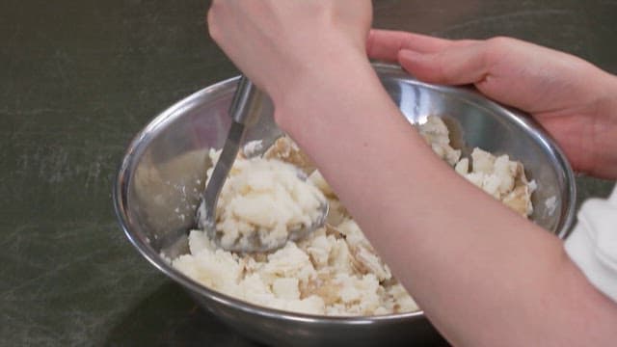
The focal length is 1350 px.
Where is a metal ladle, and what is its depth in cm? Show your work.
Pixel: (223, 166)
Edges: (242, 75), (250, 251)
Size in the image = sqrt((250 - 242)^2 + (251 - 75)^2) = 176 px
Real size: about 11.0 cm
Distance = focal length * real size / size in the image = 1350 * 11.0 / 176 = 84.4 cm
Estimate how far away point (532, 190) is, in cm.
86.8
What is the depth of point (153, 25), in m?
1.165
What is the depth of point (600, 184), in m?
0.955
